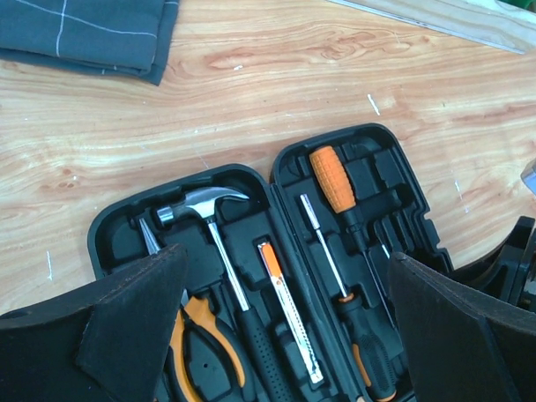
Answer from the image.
How far is the case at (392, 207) laterally from where the fingertips are?

Right 0.107 m.

Is the screwdriver at (368, 352) within a radius of 0.4 m around the gripper fingertips? Answer yes or no.

Yes.

The hammer at (198, 202) within 0.2 m of the fingers' ends? Answer yes or no.

Yes.

What's the z-distance of the case from the camera?

Roughly 0.361 m.

